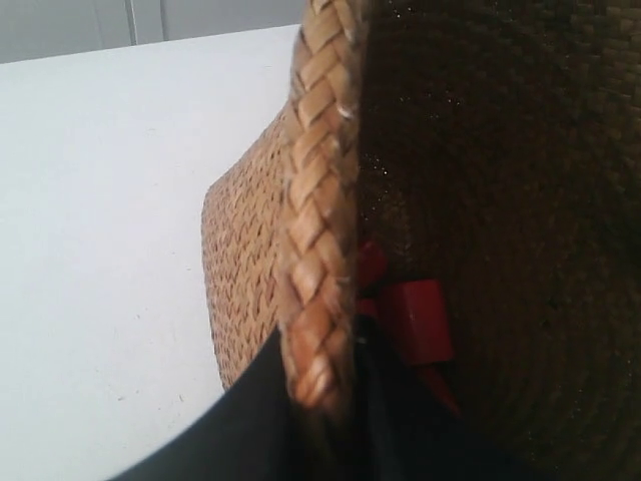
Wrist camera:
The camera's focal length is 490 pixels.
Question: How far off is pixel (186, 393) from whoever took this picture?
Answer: 35.9cm

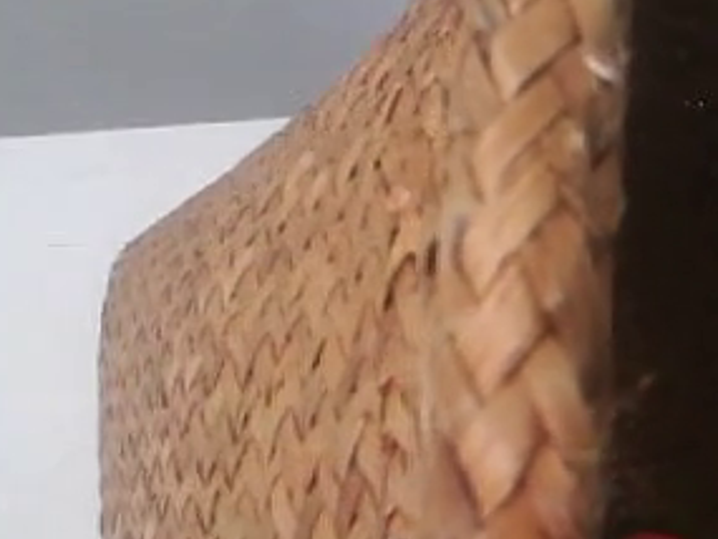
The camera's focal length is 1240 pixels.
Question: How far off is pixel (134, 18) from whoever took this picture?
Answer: 114.1cm

